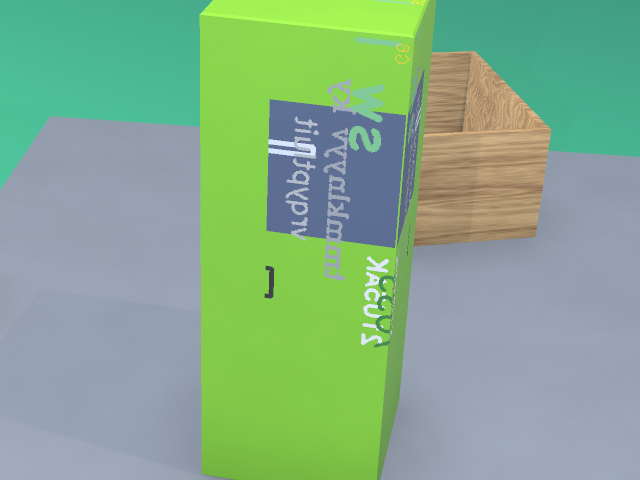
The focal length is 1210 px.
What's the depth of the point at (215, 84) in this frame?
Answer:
41.5 centimeters
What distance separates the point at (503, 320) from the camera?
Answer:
61.5 centimeters
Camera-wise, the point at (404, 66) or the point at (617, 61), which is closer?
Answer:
the point at (404, 66)
